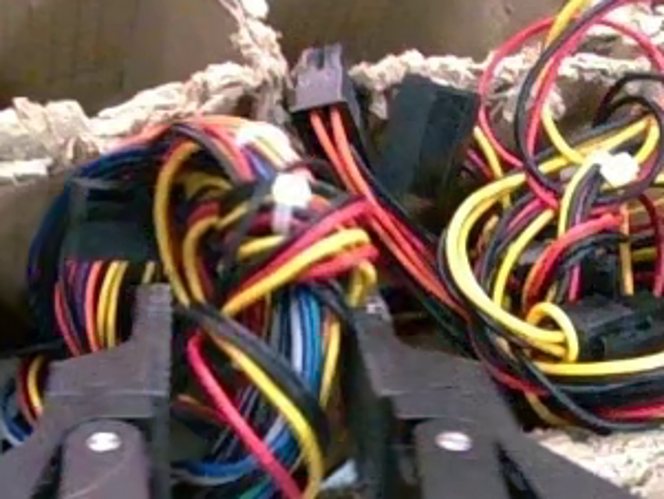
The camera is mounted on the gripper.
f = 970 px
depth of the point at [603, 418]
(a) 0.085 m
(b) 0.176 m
b

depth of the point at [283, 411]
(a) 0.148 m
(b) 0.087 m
a

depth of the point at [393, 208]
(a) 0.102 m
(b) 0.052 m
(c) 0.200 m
c

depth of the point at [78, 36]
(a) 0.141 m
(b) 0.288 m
b

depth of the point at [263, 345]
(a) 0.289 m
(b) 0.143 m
b

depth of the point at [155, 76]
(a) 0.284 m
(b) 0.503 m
a

